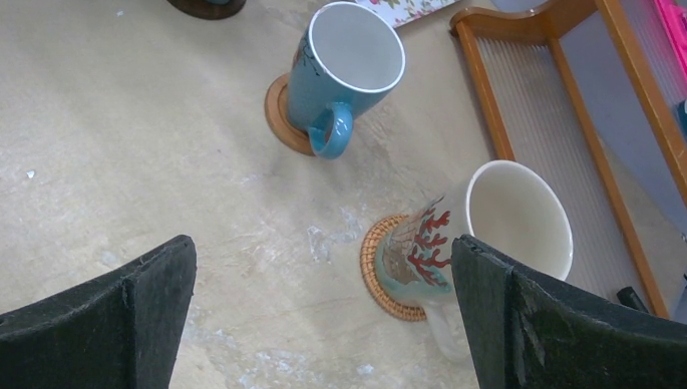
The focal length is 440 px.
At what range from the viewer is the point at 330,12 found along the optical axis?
0.34 meters

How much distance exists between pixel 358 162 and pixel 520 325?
0.34m

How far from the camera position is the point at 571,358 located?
0.08m

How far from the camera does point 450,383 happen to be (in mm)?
391

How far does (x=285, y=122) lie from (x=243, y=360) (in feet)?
0.68

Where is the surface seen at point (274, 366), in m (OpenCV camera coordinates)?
(-0.054, 0.132, 0.331)

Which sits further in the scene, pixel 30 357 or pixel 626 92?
pixel 626 92

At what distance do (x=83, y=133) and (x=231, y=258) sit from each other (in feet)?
0.49

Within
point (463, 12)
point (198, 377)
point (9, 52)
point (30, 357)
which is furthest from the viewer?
point (463, 12)

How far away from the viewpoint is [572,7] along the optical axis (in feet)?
1.86

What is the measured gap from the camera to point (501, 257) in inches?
4.69

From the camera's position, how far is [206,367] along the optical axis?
1.017 ft

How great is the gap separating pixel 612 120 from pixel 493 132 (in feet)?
0.78

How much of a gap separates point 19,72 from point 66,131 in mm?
59

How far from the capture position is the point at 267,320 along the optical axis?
0.34 metres

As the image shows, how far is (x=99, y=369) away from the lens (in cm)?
8.4

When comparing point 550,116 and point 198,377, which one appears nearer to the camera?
point 198,377

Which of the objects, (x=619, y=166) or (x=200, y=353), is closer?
(x=200, y=353)

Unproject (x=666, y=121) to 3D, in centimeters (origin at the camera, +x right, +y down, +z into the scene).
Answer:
(28.6, -6.4, 39.3)

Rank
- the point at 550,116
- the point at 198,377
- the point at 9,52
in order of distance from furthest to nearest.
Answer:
the point at 550,116, the point at 9,52, the point at 198,377

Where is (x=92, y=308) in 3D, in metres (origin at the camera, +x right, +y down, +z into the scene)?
(-0.049, 0.022, 0.083)

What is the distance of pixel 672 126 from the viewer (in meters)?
0.39

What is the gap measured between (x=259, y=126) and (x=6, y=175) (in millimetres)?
197
